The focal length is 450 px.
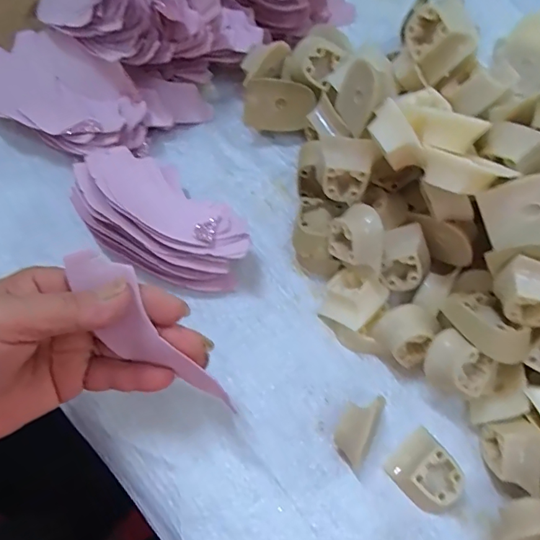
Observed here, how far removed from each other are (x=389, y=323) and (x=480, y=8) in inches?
15.56

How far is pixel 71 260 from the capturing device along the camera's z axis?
22.8 centimetres

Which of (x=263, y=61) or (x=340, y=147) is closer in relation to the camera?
(x=340, y=147)

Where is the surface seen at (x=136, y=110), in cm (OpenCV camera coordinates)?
(-10.5, -12.6, 35.5)

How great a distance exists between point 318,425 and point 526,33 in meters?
0.379

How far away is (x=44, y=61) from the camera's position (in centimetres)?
36.4

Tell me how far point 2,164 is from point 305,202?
9.50 inches

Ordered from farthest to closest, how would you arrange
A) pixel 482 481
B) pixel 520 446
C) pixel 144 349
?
pixel 482 481, pixel 520 446, pixel 144 349

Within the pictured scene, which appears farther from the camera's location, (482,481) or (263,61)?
(263,61)

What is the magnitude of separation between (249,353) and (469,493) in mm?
179

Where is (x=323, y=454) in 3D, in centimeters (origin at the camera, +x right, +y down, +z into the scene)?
(3.7, 12.7, 31.4)

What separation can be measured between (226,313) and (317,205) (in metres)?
0.108

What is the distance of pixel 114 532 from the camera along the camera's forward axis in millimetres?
447

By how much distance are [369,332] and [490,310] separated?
81mm

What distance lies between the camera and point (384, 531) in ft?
0.983

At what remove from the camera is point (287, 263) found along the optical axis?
13.99 inches

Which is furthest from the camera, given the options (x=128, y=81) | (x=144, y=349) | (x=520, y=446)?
(x=128, y=81)

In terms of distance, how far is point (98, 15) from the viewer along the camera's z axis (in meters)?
0.323

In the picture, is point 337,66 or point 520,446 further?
point 337,66

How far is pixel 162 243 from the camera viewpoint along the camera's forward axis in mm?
313

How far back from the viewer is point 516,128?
0.261 metres

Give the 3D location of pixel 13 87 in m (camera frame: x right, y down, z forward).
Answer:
(-0.217, -0.154, 0.380)

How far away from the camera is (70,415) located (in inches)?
12.32
